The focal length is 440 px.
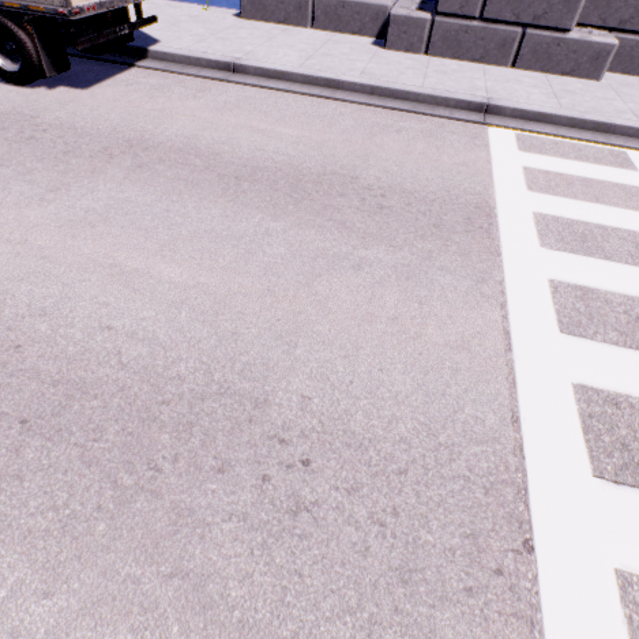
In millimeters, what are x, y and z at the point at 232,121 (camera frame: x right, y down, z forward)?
(-1424, -3254, 6897)

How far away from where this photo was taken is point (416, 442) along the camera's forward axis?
3188 mm

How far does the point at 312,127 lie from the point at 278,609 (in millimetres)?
6548

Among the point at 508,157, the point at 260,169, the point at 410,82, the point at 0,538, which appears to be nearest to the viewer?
the point at 0,538

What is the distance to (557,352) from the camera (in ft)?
12.8

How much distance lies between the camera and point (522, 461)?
3.15 meters

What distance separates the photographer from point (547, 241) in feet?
16.8

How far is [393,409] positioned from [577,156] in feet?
20.3

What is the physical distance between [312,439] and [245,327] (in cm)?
118

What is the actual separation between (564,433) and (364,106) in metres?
6.68

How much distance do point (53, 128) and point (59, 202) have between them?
7.13 ft

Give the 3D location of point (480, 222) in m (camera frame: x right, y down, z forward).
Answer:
(2.00, -1.22, 5.30)

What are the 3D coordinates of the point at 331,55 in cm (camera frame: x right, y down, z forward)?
(28, -591, 923)

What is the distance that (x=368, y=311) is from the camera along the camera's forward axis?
407 centimetres

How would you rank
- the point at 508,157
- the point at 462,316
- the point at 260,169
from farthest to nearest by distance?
1. the point at 508,157
2. the point at 260,169
3. the point at 462,316

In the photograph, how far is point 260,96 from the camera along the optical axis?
7.83 meters

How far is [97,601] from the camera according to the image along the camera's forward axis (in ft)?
7.96

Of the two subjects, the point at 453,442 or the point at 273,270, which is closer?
the point at 453,442

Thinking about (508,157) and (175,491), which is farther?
(508,157)

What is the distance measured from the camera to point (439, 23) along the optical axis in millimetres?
9291

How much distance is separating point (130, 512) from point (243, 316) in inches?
68.1

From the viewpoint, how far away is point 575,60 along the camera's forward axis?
9.16 metres

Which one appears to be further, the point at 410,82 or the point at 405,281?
the point at 410,82
